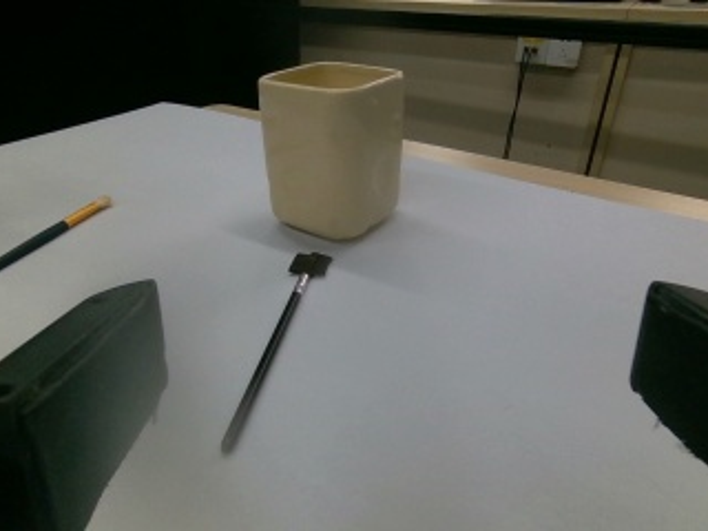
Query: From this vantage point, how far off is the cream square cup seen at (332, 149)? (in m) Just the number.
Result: 0.309
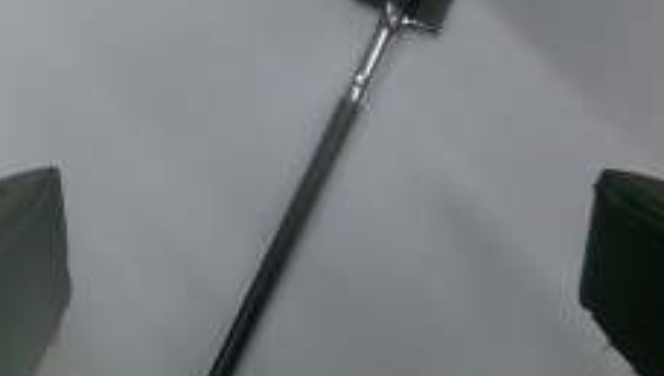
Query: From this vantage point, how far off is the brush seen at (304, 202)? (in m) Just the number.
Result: 0.167
